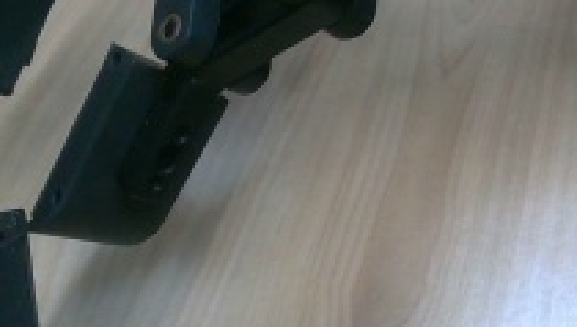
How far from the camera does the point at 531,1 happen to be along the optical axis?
0.908ft

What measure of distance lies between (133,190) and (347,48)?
0.168 metres

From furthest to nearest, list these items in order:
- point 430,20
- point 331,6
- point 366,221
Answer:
1. point 430,20
2. point 366,221
3. point 331,6

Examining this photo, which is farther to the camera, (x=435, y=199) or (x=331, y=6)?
(x=435, y=199)

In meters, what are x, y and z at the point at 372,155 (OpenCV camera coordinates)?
(0.032, -0.003, 0.231)

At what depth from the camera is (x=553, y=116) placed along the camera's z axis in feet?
0.786

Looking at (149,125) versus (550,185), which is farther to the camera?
(550,185)

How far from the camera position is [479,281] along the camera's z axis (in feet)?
0.658

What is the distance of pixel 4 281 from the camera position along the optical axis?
0.245 ft

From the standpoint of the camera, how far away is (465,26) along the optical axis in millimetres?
268

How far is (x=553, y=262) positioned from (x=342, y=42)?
0.407ft

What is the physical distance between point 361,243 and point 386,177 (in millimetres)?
30

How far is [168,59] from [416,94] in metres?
0.161

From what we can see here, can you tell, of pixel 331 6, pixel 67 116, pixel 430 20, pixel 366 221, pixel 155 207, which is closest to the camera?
pixel 331 6

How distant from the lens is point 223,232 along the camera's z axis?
213mm

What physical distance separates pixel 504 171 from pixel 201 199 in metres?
0.113

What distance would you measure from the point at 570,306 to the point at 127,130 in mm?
158

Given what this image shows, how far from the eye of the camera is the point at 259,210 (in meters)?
0.218

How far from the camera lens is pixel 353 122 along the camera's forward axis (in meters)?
0.240

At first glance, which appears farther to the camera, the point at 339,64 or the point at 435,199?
the point at 339,64

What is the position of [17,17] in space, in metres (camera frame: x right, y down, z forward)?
(-0.077, -0.041, 0.170)

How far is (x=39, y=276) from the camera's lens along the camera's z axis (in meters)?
0.204

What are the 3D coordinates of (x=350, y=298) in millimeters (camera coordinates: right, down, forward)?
(20, 45, 198)
